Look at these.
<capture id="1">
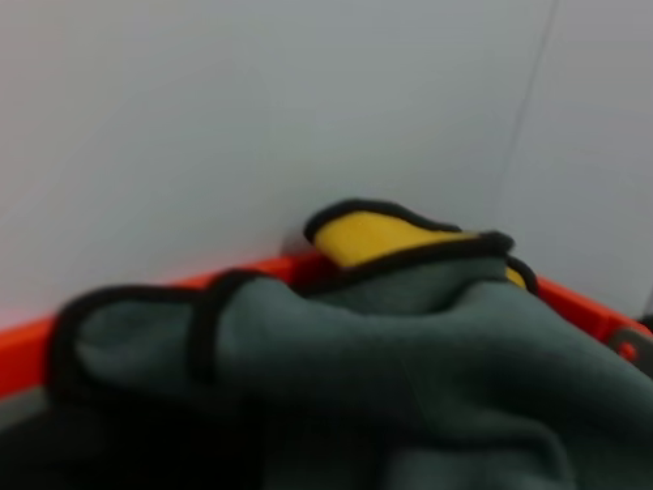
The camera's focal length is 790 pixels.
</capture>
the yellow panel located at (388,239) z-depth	34.7 cm
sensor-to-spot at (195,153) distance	31.8 cm
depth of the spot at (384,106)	37.7 cm
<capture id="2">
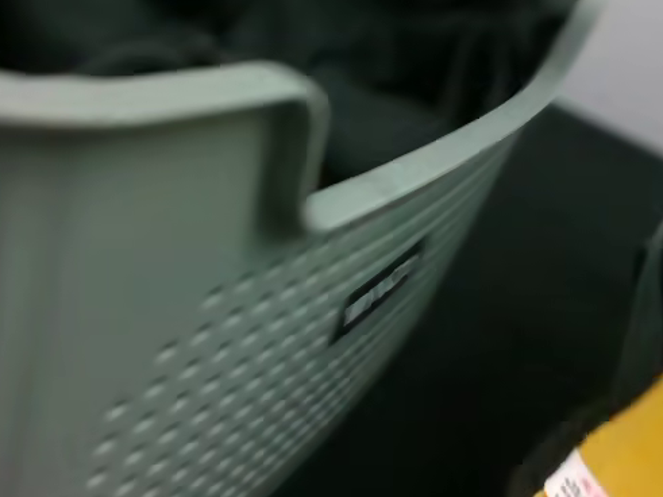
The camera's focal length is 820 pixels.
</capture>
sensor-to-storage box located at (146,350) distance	16.6 cm
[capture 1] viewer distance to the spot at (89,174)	29.1 cm
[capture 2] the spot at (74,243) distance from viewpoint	12.7 cm
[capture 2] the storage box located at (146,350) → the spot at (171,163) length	4.8 cm
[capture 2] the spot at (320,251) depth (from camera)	21.2 cm
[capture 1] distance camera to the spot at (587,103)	49.5 cm
